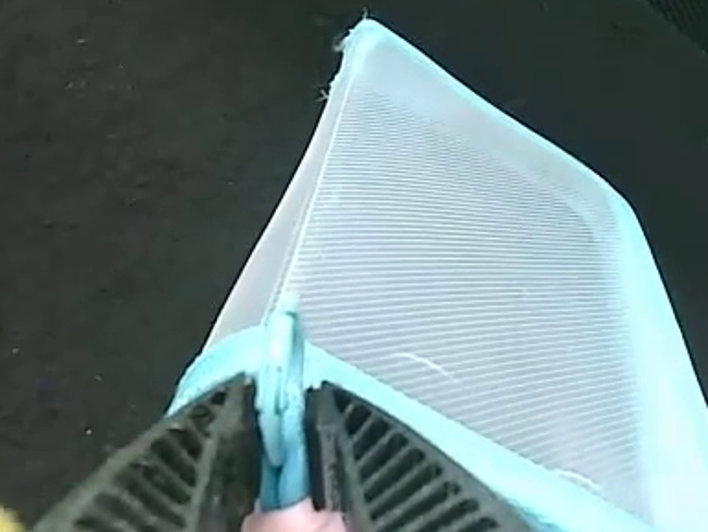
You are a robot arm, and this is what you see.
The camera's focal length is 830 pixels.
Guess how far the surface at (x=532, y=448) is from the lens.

25.6 cm

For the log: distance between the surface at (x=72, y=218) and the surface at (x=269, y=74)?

9.2 cm

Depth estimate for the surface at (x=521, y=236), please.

30.7 cm

